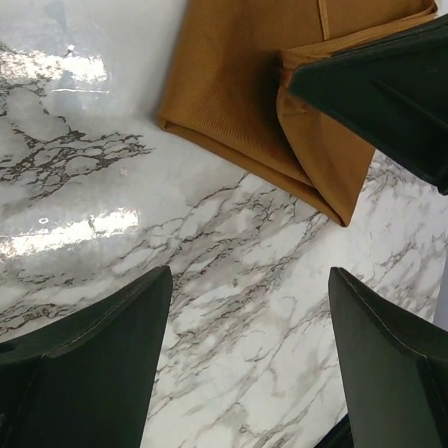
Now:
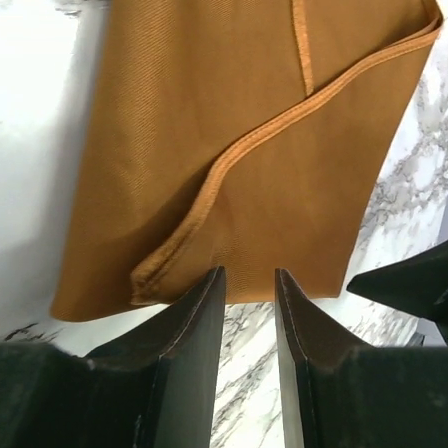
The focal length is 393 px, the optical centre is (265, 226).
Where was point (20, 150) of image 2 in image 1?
[150, 19]
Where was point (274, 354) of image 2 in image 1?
[293, 260]
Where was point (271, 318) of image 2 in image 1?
[292, 224]
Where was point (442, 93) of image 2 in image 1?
out of view
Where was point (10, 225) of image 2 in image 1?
[139, 63]
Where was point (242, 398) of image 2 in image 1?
[266, 287]
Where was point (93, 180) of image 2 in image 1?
[187, 43]
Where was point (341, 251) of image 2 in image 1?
[351, 184]
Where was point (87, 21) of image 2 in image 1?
out of view
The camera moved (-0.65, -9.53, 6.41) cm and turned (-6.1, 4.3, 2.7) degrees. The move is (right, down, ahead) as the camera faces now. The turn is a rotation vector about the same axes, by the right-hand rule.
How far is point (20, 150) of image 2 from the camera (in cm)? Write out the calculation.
Match in image 1: (150, 19)
Lens distortion: small
With the camera's turn undone = (150, 19) rotated by (6.1, -4.3, -2.7) degrees = (97, -38)
Parallax in y = -38 - 150 = -188 px
Pixels from centre = -38 - 226 = -264 px
Depth = (focal length * move down - pixels from centre * move ahead) / parallax = (393 * (-9.53) - (-264) * 6.41) / (-188) = (-3745.29 - (-1692.24)) / (-188) = -2053.05 / (-188) = 10.9 cm
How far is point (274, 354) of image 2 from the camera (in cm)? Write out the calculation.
Match in image 1: (293, 260)
Lens distortion: small
With the camera's turn undone = (293, 260) rotated by (6.1, -4.3, -2.7) degrees = (264, 217)
Parallax in y = 217 - 354 = -137 px
Pixels from centre = 217 - 226 = -9 px
Depth = (focal length * move down - pixels from centre * move ahead) / parallax = (393 * (-9.53) - (-9) * 6.41) / (-137) = (-3745.29 - (-57.69)) / (-137) = -3687.6 / (-137) = 26.9 cm
